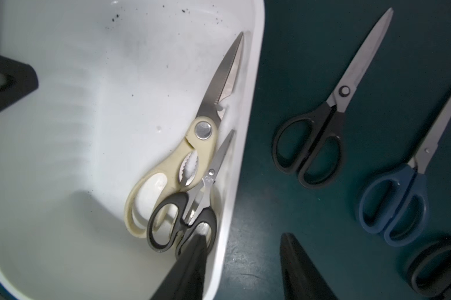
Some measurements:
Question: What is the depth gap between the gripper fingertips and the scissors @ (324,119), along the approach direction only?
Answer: around 4.2 inches

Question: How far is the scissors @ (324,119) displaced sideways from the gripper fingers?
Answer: right by 3.3 inches

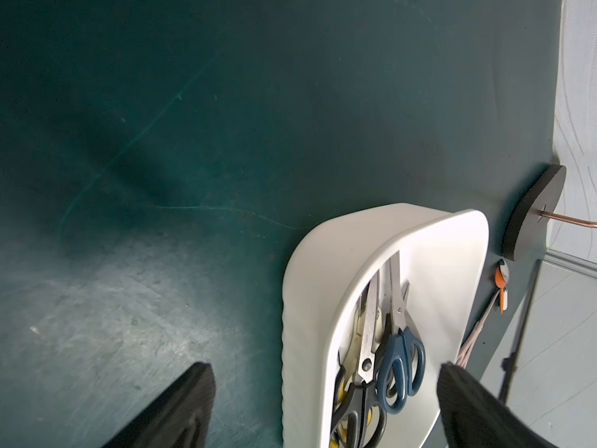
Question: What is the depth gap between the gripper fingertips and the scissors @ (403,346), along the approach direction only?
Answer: around 4.2 inches

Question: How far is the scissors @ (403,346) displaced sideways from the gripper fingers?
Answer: right by 2.7 inches

